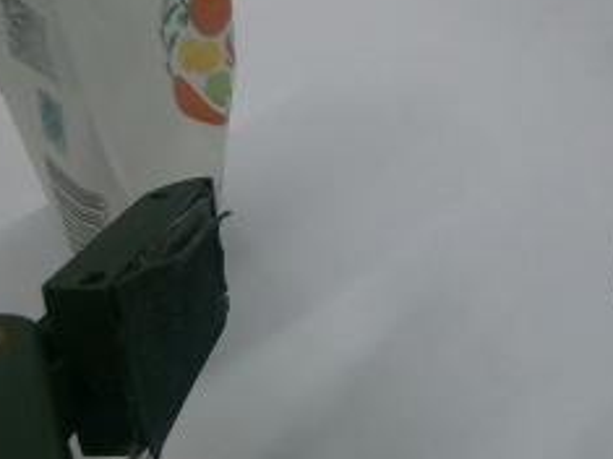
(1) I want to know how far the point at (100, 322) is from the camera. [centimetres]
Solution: Roughly 7.6 cm.
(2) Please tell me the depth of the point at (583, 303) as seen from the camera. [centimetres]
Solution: Roughly 17.6 cm.
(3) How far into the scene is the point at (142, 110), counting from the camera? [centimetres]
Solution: Roughly 12.7 cm.
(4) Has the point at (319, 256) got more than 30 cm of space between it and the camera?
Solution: No.
